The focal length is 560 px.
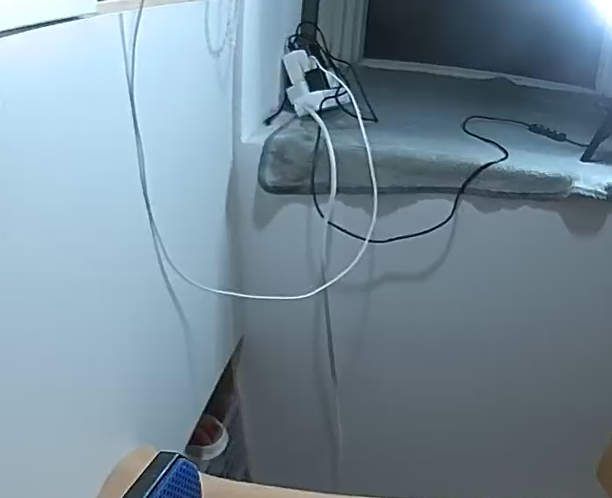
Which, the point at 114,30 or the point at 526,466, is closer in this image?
the point at 114,30

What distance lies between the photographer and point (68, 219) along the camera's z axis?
417mm

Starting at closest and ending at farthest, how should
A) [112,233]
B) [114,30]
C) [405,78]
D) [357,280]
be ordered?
[114,30]
[112,233]
[357,280]
[405,78]

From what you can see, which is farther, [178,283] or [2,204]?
[178,283]

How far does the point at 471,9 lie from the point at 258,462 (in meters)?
1.193

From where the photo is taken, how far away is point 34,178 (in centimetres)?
36.9

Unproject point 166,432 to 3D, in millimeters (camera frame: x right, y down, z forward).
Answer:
(-173, 210, 625)

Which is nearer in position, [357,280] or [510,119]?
[357,280]

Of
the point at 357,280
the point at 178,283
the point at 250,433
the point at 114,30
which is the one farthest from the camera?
the point at 250,433

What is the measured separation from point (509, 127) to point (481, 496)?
0.689 meters

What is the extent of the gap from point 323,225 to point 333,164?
0.094m

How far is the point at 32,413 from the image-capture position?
0.376 meters

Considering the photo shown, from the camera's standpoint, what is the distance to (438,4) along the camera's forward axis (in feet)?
4.354

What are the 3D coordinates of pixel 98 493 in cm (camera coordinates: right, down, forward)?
(-20.5, 21.7, 46.1)

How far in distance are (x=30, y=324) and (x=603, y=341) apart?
76.8cm

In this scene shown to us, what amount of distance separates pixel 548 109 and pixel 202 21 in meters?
0.770

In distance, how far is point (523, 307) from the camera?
0.767 metres

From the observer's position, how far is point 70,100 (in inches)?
15.55

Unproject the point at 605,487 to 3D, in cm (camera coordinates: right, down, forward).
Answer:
(27.1, 22.3, 42.8)

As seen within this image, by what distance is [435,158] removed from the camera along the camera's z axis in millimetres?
710

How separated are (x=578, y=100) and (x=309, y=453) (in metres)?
1.004

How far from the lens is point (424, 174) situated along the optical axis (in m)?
0.720

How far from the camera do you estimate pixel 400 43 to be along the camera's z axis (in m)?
1.398
